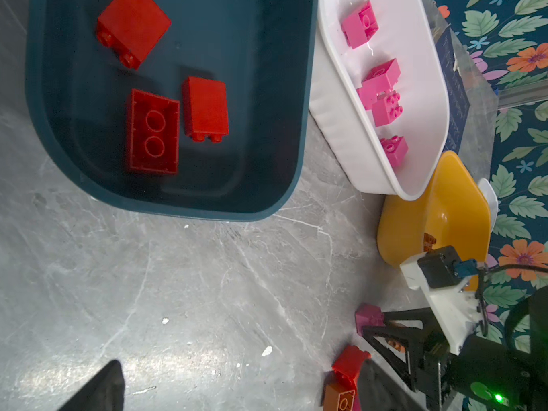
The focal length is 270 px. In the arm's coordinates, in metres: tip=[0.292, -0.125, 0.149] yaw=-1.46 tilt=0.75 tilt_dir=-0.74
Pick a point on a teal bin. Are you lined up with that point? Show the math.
Teal bin: at (38, 103)
Where the gripper would land, going straight down: (147, 290)
Error right in the image ≈ -0.062 m
Error up in the image ≈ 0.096 m
Image right, in the arm's axes = (cos(yaw), sin(yaw)) = (cos(-1.46), sin(-1.46)) = (0.111, -0.994)
Image up, in the arm's axes = (-sin(yaw), cos(yaw)) = (0.994, 0.111)
Move = error right * image right + error up * image up = -0.062 * (0.111, -0.994) + 0.096 * (0.994, 0.111) = (0.089, 0.072) m
Goal = tip + move = (0.292, -0.125) + (0.089, 0.072) = (0.381, -0.053) m
Distance to move = sqrt(0.089^2 + 0.072^2) = 0.114 m
Lined up (within 0.02 m)? 0.114 >= 0.02, so no
